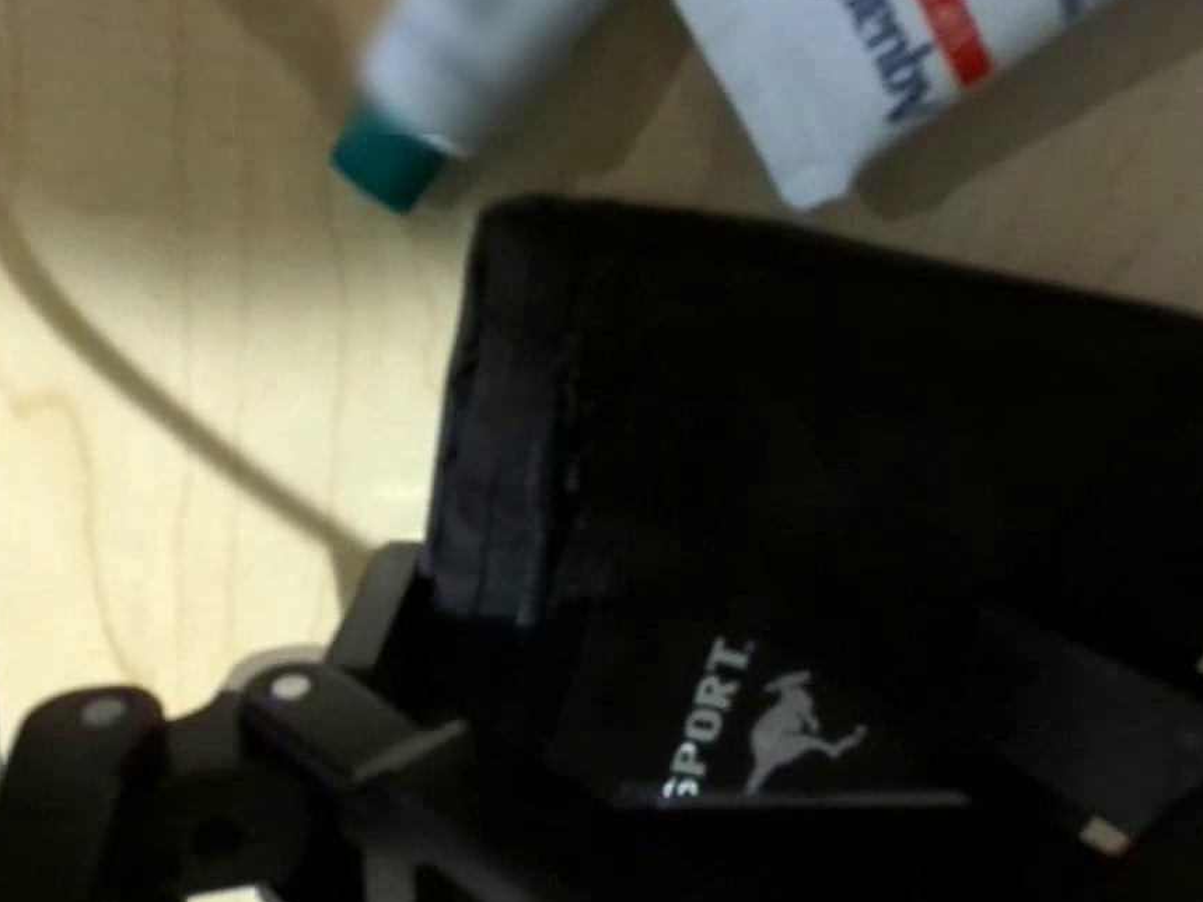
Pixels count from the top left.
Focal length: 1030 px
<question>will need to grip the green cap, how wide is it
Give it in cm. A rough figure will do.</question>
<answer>In reality, the green cap is 1 centimeter wide.</answer>
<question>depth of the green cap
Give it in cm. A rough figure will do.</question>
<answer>From the lens, the green cap is about 11 centimeters away.</answer>
